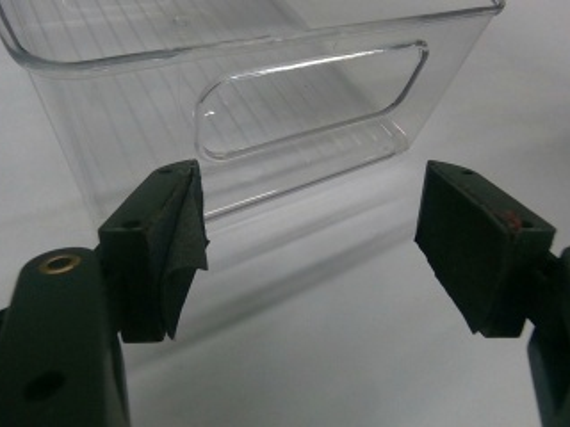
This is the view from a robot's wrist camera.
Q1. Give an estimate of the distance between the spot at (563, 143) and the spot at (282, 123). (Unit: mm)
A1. Approx. 179 mm.

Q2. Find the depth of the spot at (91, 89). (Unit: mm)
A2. Approx. 83 mm.

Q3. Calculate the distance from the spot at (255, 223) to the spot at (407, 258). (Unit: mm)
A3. Approx. 67 mm.

